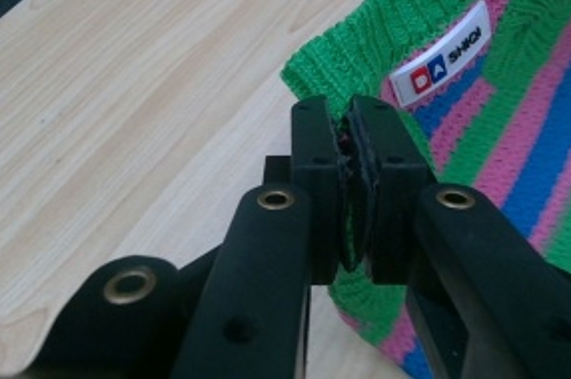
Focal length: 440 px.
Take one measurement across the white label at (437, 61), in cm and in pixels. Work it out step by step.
True span ≈ 3.8 cm
Edges: (396, 96), (488, 20)
Span in the image = √((488 − 396)² + (96 − 20)²) = 119 px
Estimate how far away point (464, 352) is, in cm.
6.4
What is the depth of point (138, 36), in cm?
25.2
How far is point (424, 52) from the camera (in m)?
0.123
